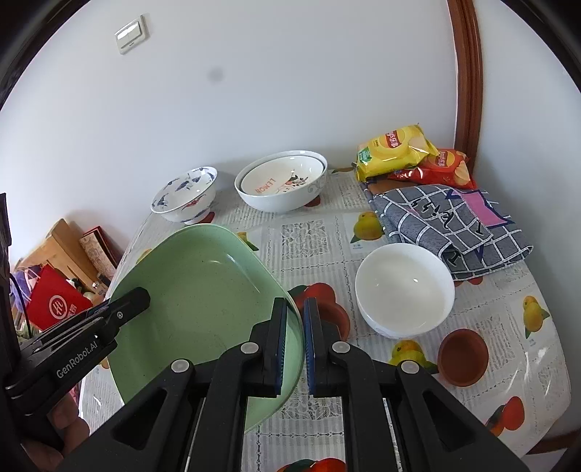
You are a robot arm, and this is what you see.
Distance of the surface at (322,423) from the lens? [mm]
Around 190 millimetres.
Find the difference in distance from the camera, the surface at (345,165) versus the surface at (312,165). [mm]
Around 78 millimetres.
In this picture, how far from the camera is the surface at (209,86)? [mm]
Around 392 millimetres.
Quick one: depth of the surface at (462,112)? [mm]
Around 396 millimetres.
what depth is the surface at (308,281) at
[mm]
Around 327 millimetres.
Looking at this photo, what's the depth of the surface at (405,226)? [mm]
Around 291 millimetres.
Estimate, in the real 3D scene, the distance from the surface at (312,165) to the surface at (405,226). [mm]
Around 266 millimetres.
